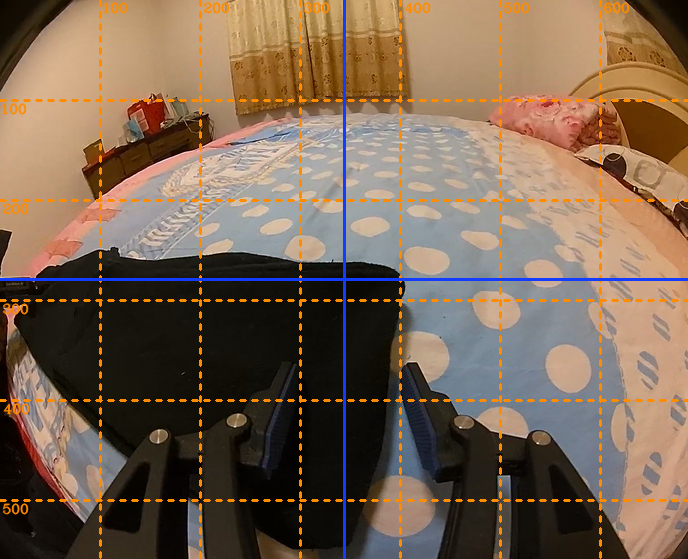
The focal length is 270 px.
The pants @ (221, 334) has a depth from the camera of 5.2 inches.
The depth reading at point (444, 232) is 8.1 inches.
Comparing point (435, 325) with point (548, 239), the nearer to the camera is point (435, 325).
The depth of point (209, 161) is 22.0 inches.
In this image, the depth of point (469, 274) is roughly 6.5 inches.
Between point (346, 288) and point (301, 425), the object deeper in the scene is point (346, 288).
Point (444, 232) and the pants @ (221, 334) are 6.9 inches apart.
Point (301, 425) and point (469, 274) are 5.4 inches apart.
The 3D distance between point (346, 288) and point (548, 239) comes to 7.7 inches.
